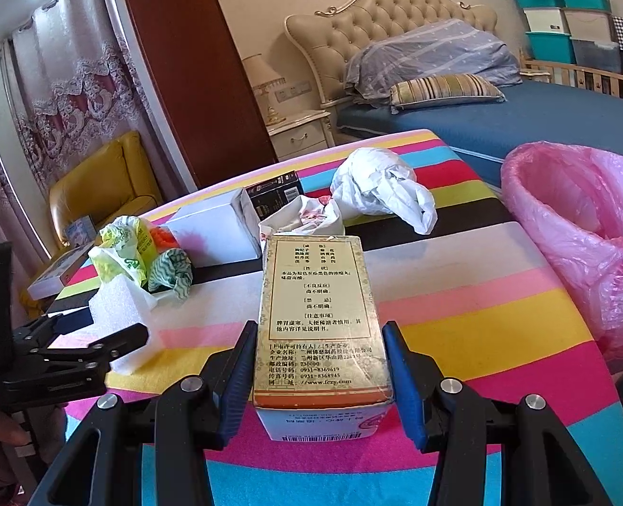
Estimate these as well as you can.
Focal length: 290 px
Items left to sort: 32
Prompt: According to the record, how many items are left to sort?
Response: 32 items

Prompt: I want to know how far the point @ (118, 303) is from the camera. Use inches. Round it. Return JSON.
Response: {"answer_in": 9}

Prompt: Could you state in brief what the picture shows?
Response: The picture shows a gripper around a printed box on a striped tabletop in a bedroom.

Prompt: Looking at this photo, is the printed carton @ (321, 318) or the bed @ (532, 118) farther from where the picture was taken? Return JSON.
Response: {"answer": "bed"}

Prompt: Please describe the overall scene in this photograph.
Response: A gripper with dark jaws is positioned around a printed box on a table covered with a colourful striped cloth. Other boxes, crumpled white material and assorted small items lie on the table. Behind it are a bed with a tufted headboard, a bedside lamp, a yellow armchair and a bin lined with a pink bag.

